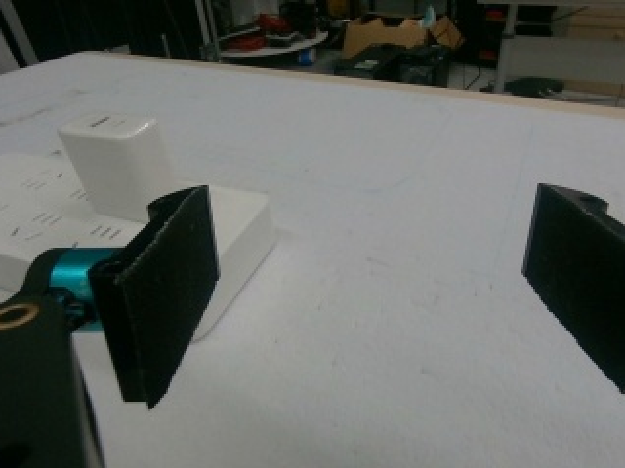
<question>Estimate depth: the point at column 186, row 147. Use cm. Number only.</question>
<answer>37</answer>
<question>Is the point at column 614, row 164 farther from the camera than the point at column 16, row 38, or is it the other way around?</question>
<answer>point at column 16, row 38</answer>
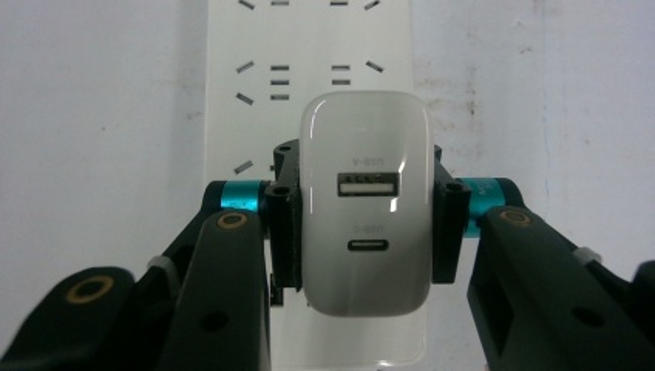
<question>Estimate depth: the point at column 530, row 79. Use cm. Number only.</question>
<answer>18</answer>
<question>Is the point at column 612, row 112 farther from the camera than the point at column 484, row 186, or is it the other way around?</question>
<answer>point at column 612, row 112</answer>
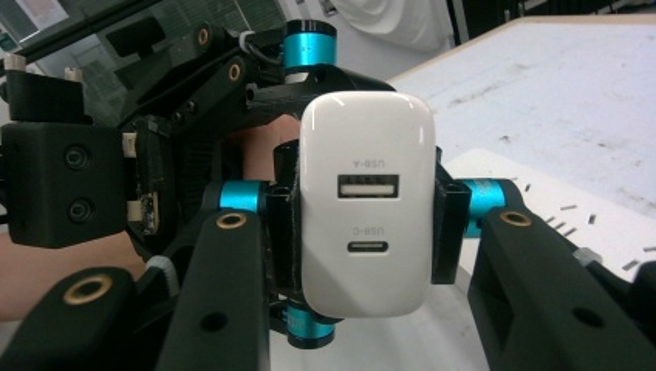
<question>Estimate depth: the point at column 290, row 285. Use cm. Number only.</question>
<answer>9</answer>
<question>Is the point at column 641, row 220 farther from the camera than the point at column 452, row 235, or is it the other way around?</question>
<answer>point at column 641, row 220</answer>
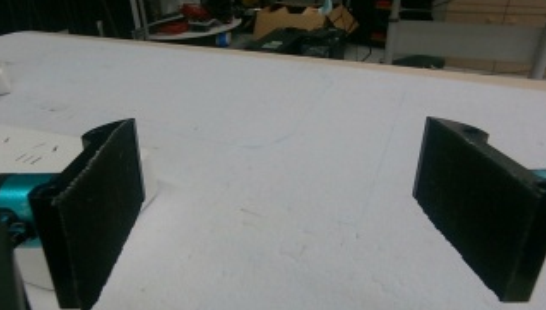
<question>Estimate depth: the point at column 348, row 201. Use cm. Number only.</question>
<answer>22</answer>
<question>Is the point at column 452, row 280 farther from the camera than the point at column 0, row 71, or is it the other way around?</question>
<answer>point at column 0, row 71</answer>
